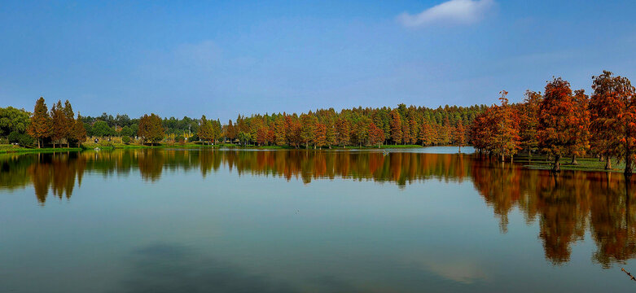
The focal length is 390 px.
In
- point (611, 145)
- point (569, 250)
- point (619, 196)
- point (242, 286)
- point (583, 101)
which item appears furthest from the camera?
point (583, 101)

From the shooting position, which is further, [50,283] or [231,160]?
[231,160]

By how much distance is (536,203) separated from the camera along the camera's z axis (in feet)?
73.6

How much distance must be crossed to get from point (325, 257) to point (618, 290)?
7.80m

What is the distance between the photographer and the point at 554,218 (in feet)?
59.6

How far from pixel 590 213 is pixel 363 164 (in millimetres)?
36162

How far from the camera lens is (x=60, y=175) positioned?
36.8 metres

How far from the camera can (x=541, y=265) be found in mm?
11859

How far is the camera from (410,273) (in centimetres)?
1116

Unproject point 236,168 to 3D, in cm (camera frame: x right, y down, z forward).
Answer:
(-981, 270, 4759)

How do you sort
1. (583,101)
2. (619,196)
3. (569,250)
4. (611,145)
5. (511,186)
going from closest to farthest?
1. (569,250)
2. (619,196)
3. (511,186)
4. (611,145)
5. (583,101)

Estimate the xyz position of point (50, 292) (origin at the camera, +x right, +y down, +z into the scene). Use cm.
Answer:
(-665, 363, 980)

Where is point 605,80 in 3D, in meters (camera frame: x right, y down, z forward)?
(36.74, -8.38, 50.47)

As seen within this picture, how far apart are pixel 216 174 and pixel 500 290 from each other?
34.1 meters

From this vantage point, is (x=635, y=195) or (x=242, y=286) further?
(x=635, y=195)

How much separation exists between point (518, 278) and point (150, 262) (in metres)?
10.7

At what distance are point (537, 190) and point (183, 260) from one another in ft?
81.6

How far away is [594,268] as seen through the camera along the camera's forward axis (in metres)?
11.6

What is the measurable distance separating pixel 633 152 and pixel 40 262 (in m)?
43.3

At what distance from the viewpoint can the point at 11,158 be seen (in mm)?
65125

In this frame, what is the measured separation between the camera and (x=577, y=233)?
15.4 meters

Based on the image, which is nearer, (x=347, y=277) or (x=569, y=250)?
(x=347, y=277)

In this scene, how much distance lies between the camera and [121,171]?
141 ft
